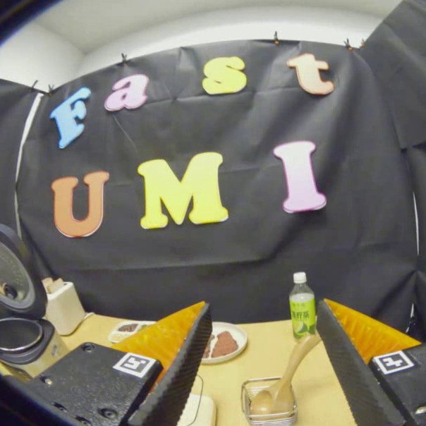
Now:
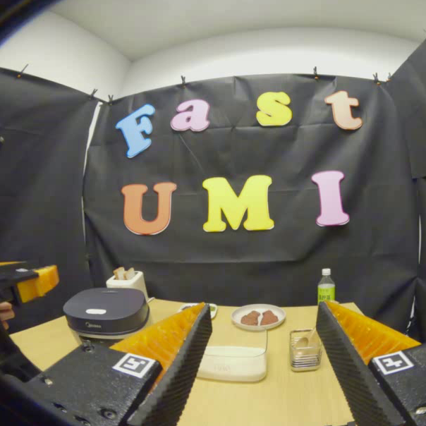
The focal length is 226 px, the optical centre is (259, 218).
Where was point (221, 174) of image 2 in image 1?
[160, 156]
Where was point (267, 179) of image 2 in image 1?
[217, 157]
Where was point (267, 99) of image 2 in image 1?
[217, 65]
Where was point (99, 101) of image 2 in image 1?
[39, 93]
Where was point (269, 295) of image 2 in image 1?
[231, 306]
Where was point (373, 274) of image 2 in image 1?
[362, 271]
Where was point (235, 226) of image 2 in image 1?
[179, 219]
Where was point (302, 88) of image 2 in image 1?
[260, 52]
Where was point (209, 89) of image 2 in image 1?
[151, 62]
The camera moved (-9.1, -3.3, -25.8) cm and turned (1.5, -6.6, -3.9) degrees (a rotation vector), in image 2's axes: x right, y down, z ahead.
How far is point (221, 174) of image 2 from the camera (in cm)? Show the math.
In image 1: (160, 156)
Lens distortion: too large to triangulate
Depth by eye: about 112.2 cm
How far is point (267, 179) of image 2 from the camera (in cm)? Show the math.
In image 1: (217, 157)
Lens distortion: too large to triangulate
Depth by eye: about 112.0 cm
